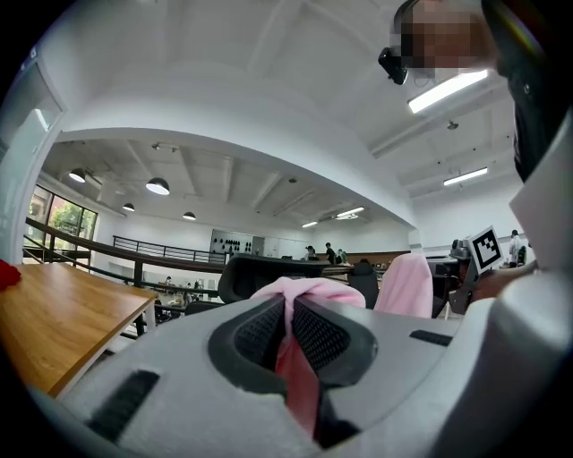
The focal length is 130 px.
Is the surface at (x=175, y=272) at less than 4 m from the camera?
no

For this image, determine the depth of the surface at (x=226, y=173).
The depth is 4.43 m.

How much further from the lens than the surface at (x=177, y=177) is the surface at (x=199, y=275)?
by 2.93 m

is the surface at (x=365, y=177) further away than 1.1 m from cam
yes

From the camera, how far is the surface at (x=379, y=140)?
That's 2.46 m.

